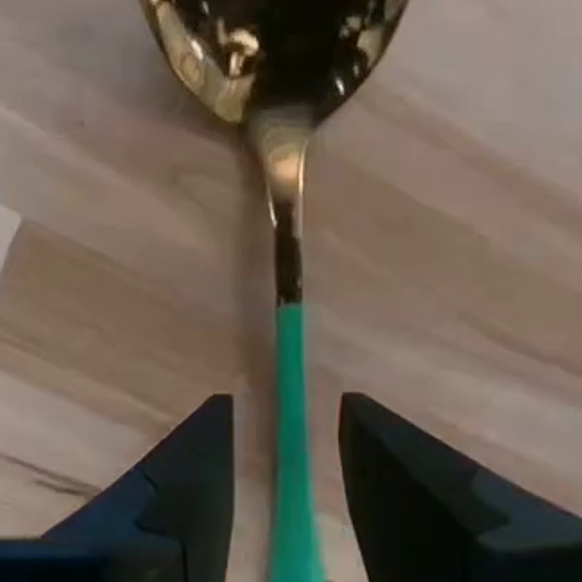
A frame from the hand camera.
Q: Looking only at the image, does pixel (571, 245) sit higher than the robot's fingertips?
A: yes
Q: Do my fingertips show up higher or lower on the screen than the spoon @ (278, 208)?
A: lower
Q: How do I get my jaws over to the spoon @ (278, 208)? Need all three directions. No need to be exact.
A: 0 cm left, 4 cm up, 1 cm forward
